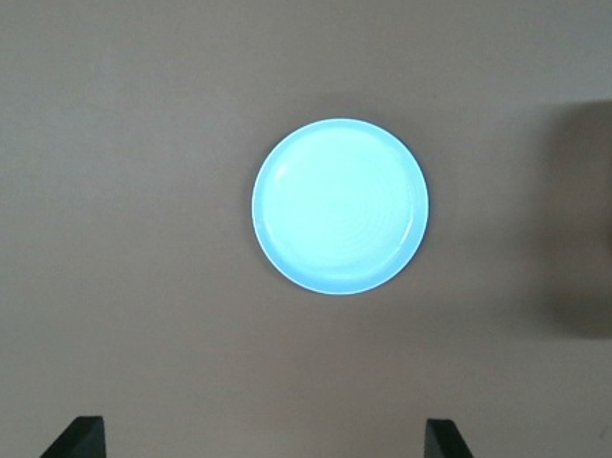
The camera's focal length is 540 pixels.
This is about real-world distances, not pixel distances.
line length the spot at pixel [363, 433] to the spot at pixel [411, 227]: 0.243 metres
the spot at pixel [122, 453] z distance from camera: 0.623 metres
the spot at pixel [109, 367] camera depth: 0.614 metres
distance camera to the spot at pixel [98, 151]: 0.593 metres
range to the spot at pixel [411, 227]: 0.581 metres
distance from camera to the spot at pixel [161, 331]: 0.610 metres
